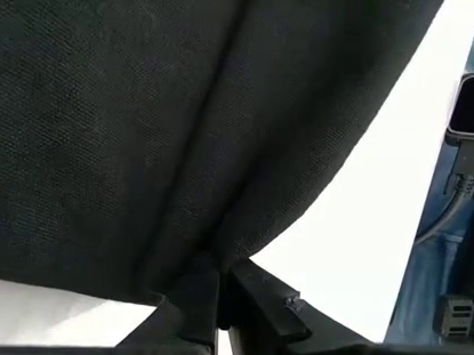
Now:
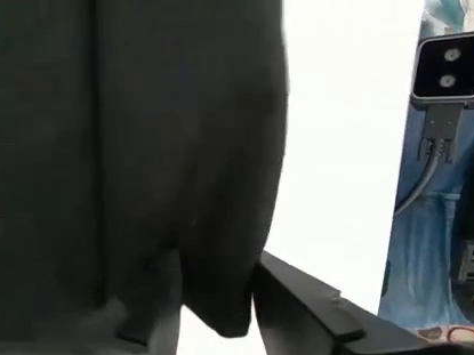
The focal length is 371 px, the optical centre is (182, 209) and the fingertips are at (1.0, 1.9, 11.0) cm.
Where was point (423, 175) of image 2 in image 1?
[447, 209]
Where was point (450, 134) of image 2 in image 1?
out of view
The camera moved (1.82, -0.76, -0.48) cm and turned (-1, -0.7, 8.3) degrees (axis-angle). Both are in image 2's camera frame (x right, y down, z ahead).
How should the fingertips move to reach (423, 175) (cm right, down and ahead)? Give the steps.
Same point in image 1: (447, 209)
Lens distortion: small
With the camera's turn undone = (447, 209) rotated by (1, 0.7, -8.3) degrees = (451, 164)
Disparity in x = 451 - 423 = 28 px
Pixels from centre = 451 - 182 = 269 px
Depth = (focal length * move right - pixels from centre * move ahead) / disparity = (371 * 1.82 - 269 * (-0.48)) / 28 = (675.22 - (-129.12)) / 28 = 804.34 / 28 = 28.7 cm
Right of the camera ~ 18.8 cm
Down from the camera ~ -2.6 cm
From the fingertips = (right, down, depth) - fingertips = (18.8, -2.6, 28.7) - (1.0, 1.9, 11.0) = (17.8, -4.5, 17.7) cm
Between the fingers? no
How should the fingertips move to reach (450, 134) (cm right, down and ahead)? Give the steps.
Same point in image 1: out of view, so can't triangulate
Estimated depth ~ 26.7 cm
Right of the camera ~ 19.6 cm
Down from the camera ~ -5.5 cm
From the fingertips = (right, down, depth) - fingertips = (19.6, -5.5, 26.7) - (1.0, 1.9, 11.0) = (18.6, -7.4, 15.7) cm
Between the fingers? no
